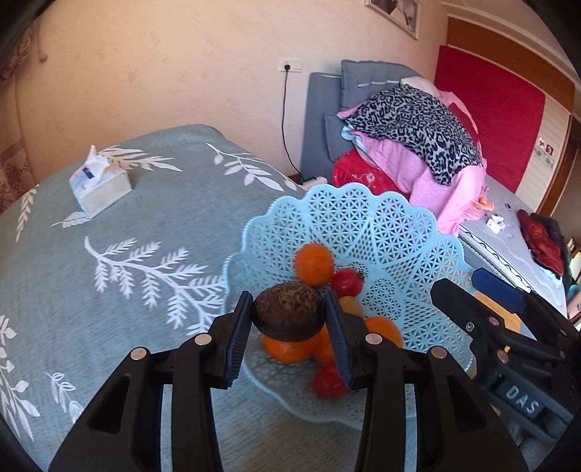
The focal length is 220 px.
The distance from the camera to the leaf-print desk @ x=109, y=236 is 22.9 centimetres.
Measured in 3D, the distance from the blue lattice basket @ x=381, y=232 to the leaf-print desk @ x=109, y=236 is 33.8 centimetres.
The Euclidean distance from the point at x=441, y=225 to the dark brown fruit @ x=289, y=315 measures 112.2 centimetres.
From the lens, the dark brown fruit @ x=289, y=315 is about 10.7 centimetres away.
